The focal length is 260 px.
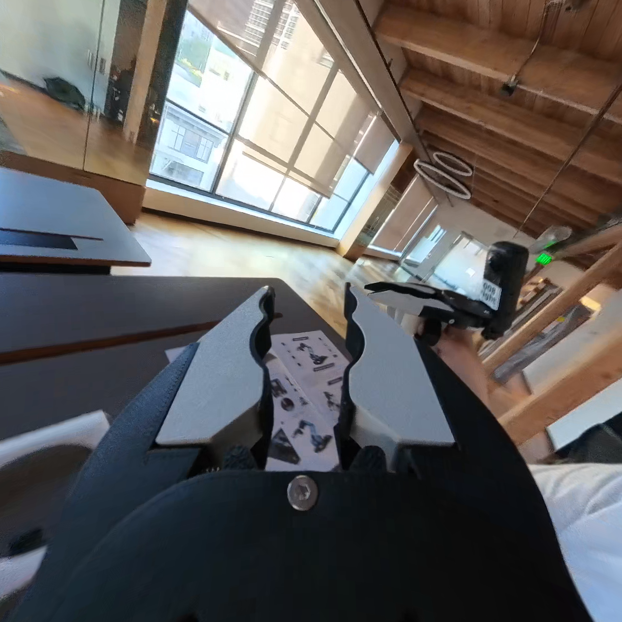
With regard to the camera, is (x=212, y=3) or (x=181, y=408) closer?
(x=181, y=408)

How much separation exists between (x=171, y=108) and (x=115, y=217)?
89.29 inches

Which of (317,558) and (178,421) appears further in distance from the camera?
(178,421)

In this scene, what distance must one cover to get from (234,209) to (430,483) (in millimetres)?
4338

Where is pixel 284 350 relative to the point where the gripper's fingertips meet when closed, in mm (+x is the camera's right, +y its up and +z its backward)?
(-57, -102, -428)

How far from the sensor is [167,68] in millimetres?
2104

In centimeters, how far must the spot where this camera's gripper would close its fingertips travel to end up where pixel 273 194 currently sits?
493.8

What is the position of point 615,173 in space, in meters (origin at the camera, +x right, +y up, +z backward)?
(3.652, 1.652, -3.128)

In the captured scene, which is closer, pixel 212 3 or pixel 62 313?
pixel 62 313

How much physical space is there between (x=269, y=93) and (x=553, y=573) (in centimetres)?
449.4

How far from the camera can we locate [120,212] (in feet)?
8.356

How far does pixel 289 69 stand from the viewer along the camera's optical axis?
3.381 metres

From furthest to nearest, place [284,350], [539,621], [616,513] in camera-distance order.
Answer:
[284,350], [616,513], [539,621]

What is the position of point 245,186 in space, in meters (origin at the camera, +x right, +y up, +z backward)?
(-1.038, 1.967, -4.110)

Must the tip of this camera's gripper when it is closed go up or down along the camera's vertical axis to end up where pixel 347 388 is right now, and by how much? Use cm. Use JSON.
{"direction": "down", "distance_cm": 3.7}

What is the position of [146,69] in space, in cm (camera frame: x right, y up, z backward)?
(-128.0, 187.6, -202.7)

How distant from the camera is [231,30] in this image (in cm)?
272.2

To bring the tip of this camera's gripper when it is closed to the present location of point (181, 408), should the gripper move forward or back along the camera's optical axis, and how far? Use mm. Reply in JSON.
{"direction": "back", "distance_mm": 82}

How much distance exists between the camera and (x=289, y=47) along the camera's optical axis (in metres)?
3.204

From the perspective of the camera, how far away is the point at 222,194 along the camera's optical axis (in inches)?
155.69

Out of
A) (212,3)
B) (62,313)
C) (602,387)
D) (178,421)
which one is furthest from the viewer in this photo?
(212,3)

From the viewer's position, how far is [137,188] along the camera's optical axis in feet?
8.195

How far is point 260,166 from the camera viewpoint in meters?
4.069

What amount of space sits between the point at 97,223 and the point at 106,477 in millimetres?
1681

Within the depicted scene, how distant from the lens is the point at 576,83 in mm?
2497

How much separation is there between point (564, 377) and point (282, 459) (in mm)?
2435

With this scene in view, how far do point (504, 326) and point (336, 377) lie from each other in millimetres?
355
